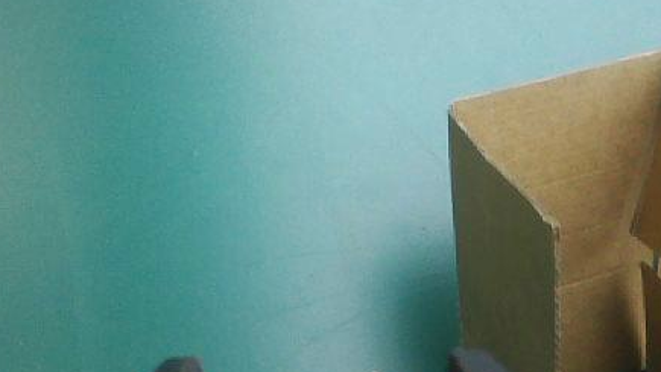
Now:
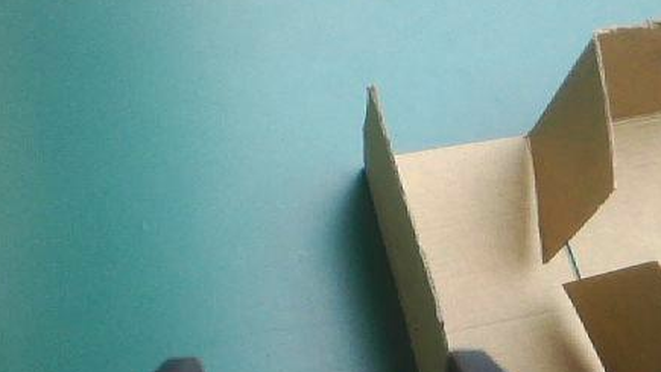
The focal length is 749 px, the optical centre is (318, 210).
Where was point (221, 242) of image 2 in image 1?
[267, 169]
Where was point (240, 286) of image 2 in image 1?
[286, 210]
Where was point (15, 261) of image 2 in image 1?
[76, 183]
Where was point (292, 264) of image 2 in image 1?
[335, 192]
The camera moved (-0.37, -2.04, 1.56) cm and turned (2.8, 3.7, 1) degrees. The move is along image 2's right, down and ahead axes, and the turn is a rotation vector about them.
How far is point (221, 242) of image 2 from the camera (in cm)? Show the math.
Match in image 1: (267, 169)
Lens distortion: small
Without the rotation = (267, 169) rotated by (-2.8, -3.7, -1) degrees = (218, 207)
Disparity in y = 207 - 242 = -35 px
Pixels from centre = 207 - 210 = -3 px
Depth = (focal length × move down - pixels from centre × move ahead) / disparity = (749 × (-2.04) - (-3) × 1.56) / (-35) = (-1527.96 - (-4.68)) / (-35) = -1523.28 / (-35) = 43.5 cm
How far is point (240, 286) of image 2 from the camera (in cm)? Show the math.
Match in image 1: (286, 210)
Lens distortion: small
Without the rotation = (286, 210) rotated by (-2.8, -3.7, -1) degrees = (238, 248)
Disparity in y = 248 - 286 = -38 px
Pixels from centre = 248 - 210 = 38 px
Depth = (focal length × move down - pixels from centre × move ahead) / disparity = (749 × (-2.04) - 38 × 1.56) / (-38) = (-1527.96 - 59.28) / (-38) = -1587.24 / (-38) = 41.8 cm
